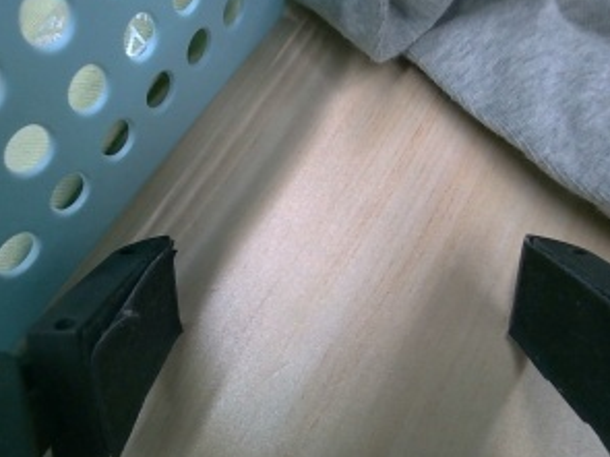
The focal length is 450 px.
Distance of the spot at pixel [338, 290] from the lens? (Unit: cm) The camera is 10.4 cm from the spot at pixel [338, 290].
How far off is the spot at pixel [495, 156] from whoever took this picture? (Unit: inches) The spot at pixel [495, 156] sits about 4.7 in away.
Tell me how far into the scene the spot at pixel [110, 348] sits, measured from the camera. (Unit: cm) It's roughly 6.3 cm from the lens.
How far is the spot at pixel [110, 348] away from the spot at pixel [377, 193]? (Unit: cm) About 7.4 cm.
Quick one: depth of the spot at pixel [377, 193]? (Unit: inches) Roughly 4.5 in.
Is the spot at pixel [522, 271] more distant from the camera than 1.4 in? yes
